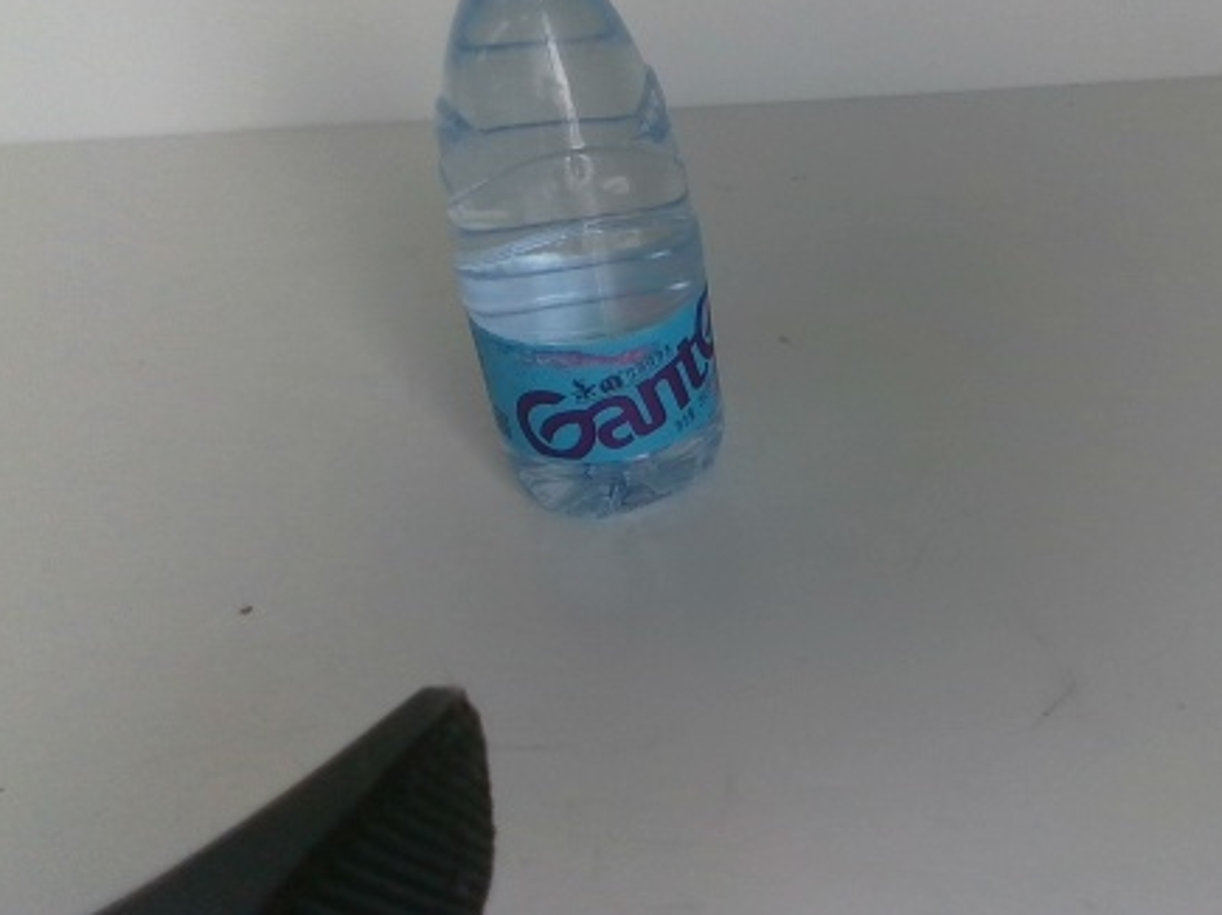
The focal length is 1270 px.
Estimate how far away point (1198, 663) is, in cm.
30.3
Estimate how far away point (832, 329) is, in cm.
44.8
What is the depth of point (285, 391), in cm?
43.4
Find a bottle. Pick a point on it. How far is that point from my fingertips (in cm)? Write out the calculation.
Where the fingertips would meet: at (867, 782), depth ≈ 11.9 cm
Bottle: at (560, 164), depth ≈ 31.3 cm
Ahead = object depth - fingertip depth = 31.3 - 11.9 = 19.4 cm
Right of the fingertips ≈ -6.4 cm
Down from the fingertips ≈ -10.0 cm
Total distance = √(ahead² + right² + down²) = √(19.4² + (-6.4)² + (-10.0)²) = 22.7 cm
